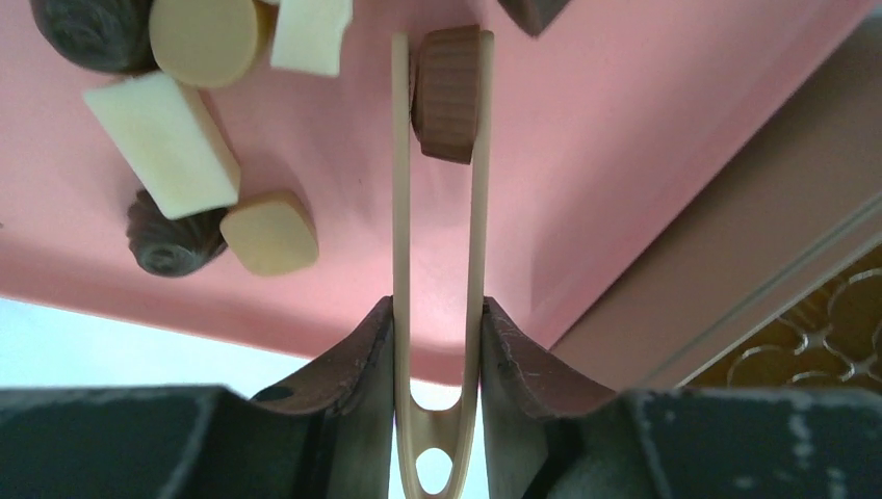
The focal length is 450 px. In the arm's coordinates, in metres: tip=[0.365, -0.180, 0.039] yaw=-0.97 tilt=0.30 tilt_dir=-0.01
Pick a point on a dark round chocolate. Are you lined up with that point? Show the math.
Dark round chocolate: at (173, 244)
Where the gripper would land: (427, 259)
Error right in the image ≈ -0.076 m
Error up in the image ≈ 0.029 m
Image right, in the arm's axes = (cos(yaw), sin(yaw)) = (cos(-0.97), sin(-0.97)) = (0.565, -0.825)
Image up, in the arm's axes = (-sin(yaw), cos(yaw)) = (0.825, 0.565)
Move = error right · image right + error up · image up = -0.076 · (0.565, -0.825) + 0.029 · (0.825, 0.565) = (-0.019, 0.079) m
New position = tip + move = (0.365, -0.180) + (-0.019, 0.079) = (0.346, -0.101) m
Distance to move = √((-0.019)² + 0.079²) = 0.081 m
Lined up (within 0.02 m)? 0.081 ≥ 0.02, so no
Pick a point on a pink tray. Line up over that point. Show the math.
Pink tray: at (647, 83)
Where the gripper would land: (427, 259)
Error right in the image ≈ 0.071 m
Error up in the image ≈ 0.063 m
Image right, in the arm's axes = (cos(yaw), sin(yaw)) = (cos(-0.97), sin(-0.97)) = (0.565, -0.825)
Image up, in the arm's axes = (-sin(yaw), cos(yaw)) = (0.825, 0.565)
Move = error right · image right + error up · image up = 0.071 · (0.565, -0.825) + 0.063 · (0.825, 0.565) = (0.092, -0.023) m
New position = tip + move = (0.365, -0.180) + (0.092, -0.023) = (0.457, -0.203) m
Distance to move = √(0.092² + (-0.023)²) = 0.095 m
Lined up before the move (within 0.02 m)? 0.095 ≥ 0.02, so no
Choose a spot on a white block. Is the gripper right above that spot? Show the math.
White block: at (151, 113)
Where the gripper would land: (427, 259)
Error right in the image ≈ -0.068 m
Error up in the image ≈ 0.067 m
Image right, in the arm's axes = (cos(yaw), sin(yaw)) = (cos(-0.97), sin(-0.97)) = (0.565, -0.825)
Image up, in the arm's axes = (-sin(yaw), cos(yaw)) = (0.825, 0.565)
Move = error right · image right + error up · image up = -0.068 · (0.565, -0.825) + 0.067 · (0.825, 0.565) = (0.017, 0.094) m
New position = tip + move = (0.365, -0.180) + (0.017, 0.094) = (0.382, -0.086) m
Distance to move = √(0.017² + 0.094²) = 0.096 m
Lined up (within 0.02 m)? 0.096 ≥ 0.02, so no
